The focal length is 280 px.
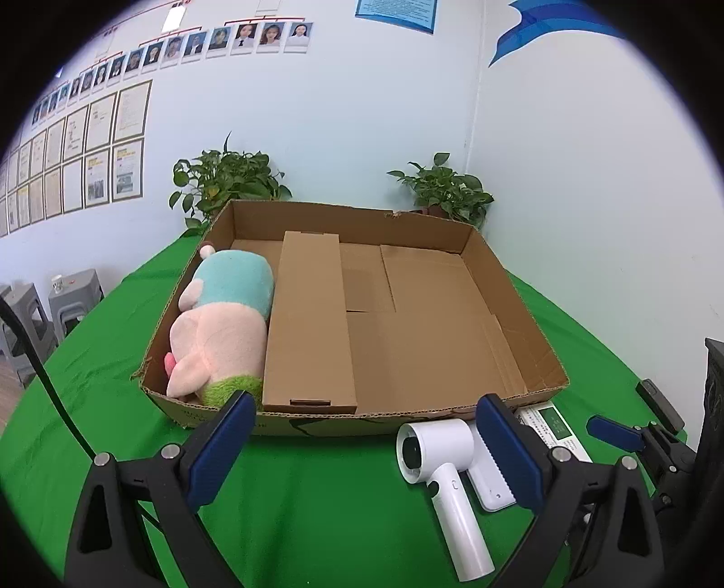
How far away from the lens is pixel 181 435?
0.215 metres

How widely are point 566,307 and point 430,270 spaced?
0.545 metres

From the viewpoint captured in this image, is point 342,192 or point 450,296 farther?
point 342,192

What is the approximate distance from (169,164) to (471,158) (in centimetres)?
157.2

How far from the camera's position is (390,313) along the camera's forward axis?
395 millimetres

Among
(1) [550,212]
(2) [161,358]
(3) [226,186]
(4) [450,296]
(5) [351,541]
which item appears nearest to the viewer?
(5) [351,541]

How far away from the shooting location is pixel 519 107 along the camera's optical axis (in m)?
0.749

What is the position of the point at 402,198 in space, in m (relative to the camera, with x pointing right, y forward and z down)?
(0.203, 1.315, -0.570)

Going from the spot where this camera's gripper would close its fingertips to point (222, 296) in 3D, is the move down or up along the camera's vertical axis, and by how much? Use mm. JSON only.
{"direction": "up", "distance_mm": 48}

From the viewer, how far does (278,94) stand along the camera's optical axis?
968mm

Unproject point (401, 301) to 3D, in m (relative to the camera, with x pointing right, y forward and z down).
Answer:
(0.058, 0.414, -0.014)

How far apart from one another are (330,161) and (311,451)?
4.166ft

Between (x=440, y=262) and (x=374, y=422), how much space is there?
1.191 ft

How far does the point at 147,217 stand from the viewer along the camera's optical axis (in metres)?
1.147

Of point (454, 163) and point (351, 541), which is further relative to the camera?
point (454, 163)

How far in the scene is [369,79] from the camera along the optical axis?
3.189 ft

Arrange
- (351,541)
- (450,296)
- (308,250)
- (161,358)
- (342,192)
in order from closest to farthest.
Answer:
(351,541)
(161,358)
(308,250)
(450,296)
(342,192)

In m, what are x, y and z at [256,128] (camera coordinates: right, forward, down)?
(-0.505, 1.042, -0.870)

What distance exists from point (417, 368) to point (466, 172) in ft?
4.226

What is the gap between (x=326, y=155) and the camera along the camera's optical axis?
1162 millimetres

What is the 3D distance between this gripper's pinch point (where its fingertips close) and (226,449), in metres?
0.072

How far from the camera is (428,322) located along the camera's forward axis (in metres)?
0.396

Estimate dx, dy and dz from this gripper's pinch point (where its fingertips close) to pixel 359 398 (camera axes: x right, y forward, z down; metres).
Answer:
(-0.003, 0.163, 0.061)

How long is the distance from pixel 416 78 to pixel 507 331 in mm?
1304

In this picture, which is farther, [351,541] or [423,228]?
[423,228]

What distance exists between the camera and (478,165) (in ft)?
3.673

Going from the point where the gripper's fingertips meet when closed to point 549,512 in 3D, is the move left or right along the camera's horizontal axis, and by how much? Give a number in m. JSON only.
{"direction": "right", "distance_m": 0.044}
